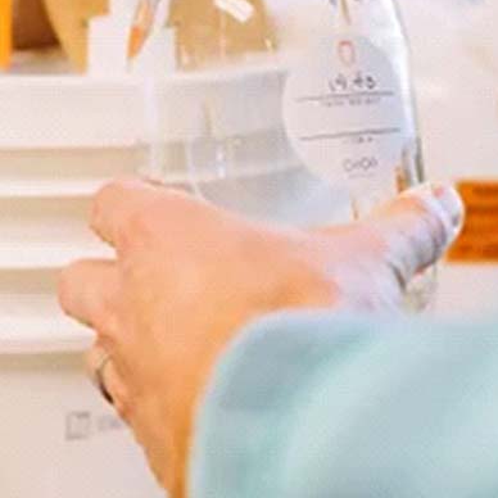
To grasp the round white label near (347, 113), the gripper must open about 5.1 centimetres.
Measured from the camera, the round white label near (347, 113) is 83.2 centimetres away.
